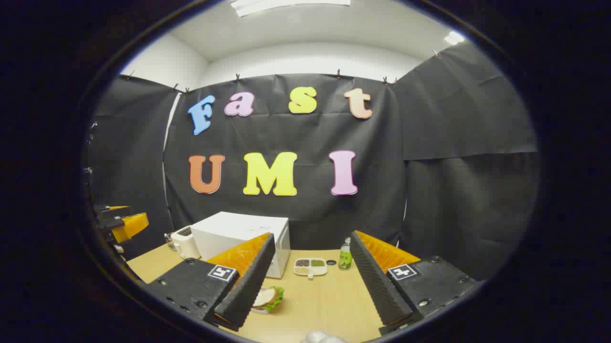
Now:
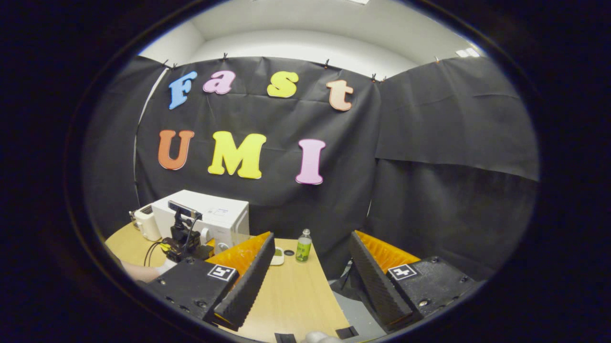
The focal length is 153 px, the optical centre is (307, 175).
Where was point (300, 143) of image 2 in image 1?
[331, 155]
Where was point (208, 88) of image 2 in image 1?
[230, 111]
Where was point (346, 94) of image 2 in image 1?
[365, 101]
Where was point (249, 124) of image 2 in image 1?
[278, 143]
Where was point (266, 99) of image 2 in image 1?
[290, 116]
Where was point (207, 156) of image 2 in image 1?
[241, 178]
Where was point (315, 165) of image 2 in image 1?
[348, 175]
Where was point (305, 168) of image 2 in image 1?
[339, 180]
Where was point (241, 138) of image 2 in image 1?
[272, 158]
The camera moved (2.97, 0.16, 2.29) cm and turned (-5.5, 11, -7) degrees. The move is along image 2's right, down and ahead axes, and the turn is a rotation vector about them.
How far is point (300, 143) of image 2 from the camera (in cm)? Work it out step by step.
Same point in image 1: (331, 155)
Lens distortion: small
With the camera's turn undone = (331, 155) rotated by (5.5, -11, 7) degrees = (305, 141)
Parallax in x = 305 - 300 = 5 px, too small to triangulate
Depth ≈ 90.4 cm
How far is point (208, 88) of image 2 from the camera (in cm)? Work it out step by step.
Same point in image 1: (230, 111)
Lens distortion: too large to triangulate
Depth ≈ 72.8 cm
